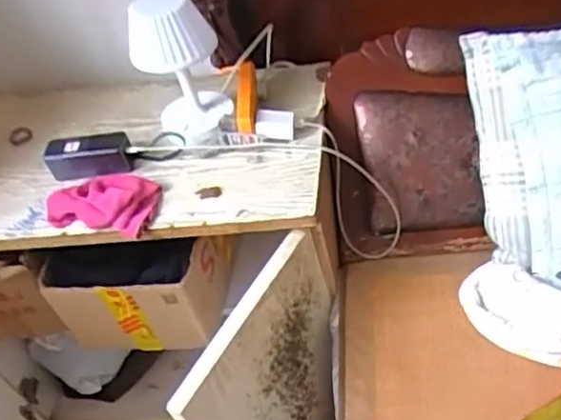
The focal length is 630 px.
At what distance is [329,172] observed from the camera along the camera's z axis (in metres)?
1.12

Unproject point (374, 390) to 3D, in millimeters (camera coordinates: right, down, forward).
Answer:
(148, 289, 964)

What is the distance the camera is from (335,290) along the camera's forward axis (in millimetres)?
1134

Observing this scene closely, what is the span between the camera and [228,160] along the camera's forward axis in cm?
110.7

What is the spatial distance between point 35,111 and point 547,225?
991 mm

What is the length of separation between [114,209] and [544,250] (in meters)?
0.67

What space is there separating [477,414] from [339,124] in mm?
610

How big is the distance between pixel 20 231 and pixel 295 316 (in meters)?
0.44

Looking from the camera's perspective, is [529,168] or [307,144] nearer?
[529,168]

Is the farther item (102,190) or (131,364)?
(131,364)

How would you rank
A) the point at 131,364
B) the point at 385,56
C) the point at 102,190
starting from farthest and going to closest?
the point at 131,364 → the point at 385,56 → the point at 102,190

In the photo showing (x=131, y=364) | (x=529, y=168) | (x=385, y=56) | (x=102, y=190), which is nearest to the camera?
(x=529, y=168)

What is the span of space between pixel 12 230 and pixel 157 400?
0.58m

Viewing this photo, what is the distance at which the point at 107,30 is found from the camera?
1.38 metres

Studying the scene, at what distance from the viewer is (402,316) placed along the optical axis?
3.498 feet

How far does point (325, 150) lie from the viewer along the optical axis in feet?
3.57

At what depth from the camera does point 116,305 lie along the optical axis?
1.12m

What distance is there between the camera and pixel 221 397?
87.8 centimetres

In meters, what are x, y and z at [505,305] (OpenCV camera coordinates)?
(0.372, 0.156, 0.993)

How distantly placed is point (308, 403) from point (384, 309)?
0.722 feet

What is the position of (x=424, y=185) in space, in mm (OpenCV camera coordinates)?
(263, -44, 1145)

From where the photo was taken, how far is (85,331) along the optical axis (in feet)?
3.95

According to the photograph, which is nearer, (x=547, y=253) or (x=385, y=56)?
(x=547, y=253)
